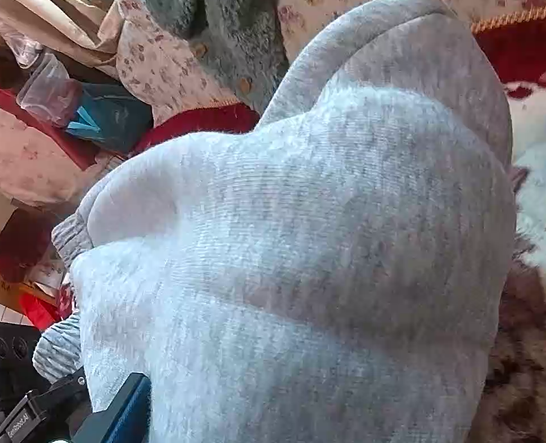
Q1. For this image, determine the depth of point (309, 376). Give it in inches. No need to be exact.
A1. 3 in.

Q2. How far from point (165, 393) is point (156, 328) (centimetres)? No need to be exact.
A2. 2 cm.

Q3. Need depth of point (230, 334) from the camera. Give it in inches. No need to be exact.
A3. 3 in.

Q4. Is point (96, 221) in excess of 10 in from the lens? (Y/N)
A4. N.

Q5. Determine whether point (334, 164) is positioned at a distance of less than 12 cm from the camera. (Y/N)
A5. Y.

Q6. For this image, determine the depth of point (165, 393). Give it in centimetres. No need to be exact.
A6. 8 cm.

